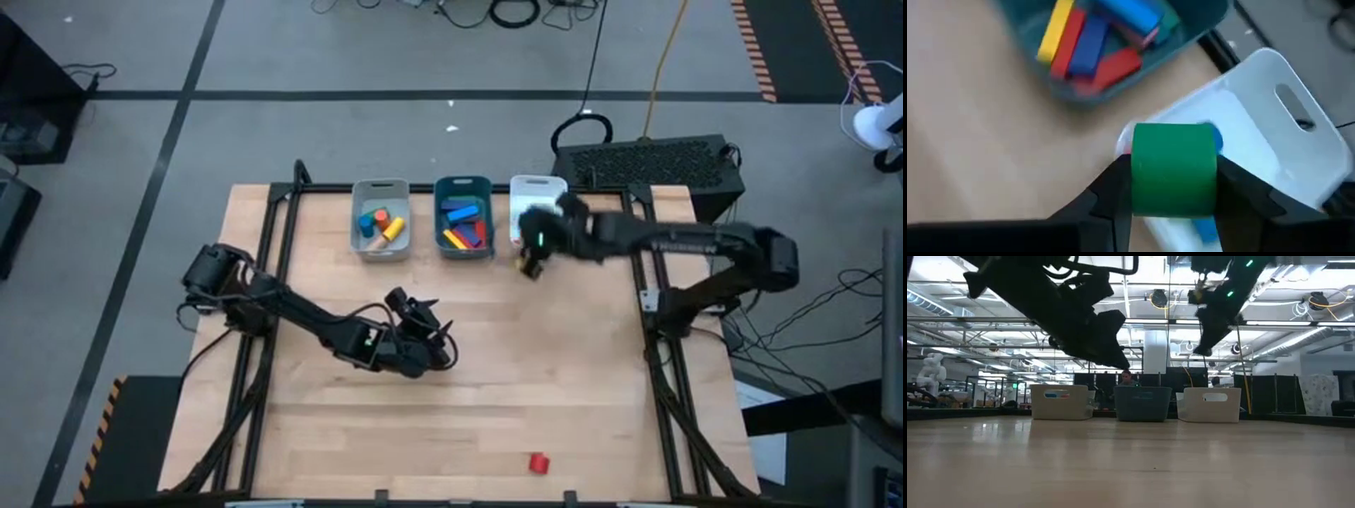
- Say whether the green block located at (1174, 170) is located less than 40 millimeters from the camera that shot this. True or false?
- false
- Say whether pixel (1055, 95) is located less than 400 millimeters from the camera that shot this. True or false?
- true
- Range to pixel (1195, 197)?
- 88 millimeters
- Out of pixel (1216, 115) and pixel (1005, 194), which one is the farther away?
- pixel (1216, 115)
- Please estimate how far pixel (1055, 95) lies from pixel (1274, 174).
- 259 millimeters
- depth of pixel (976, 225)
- 37 millimeters
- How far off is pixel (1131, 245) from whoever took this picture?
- 249 millimeters
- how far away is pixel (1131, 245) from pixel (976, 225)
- 234 millimeters
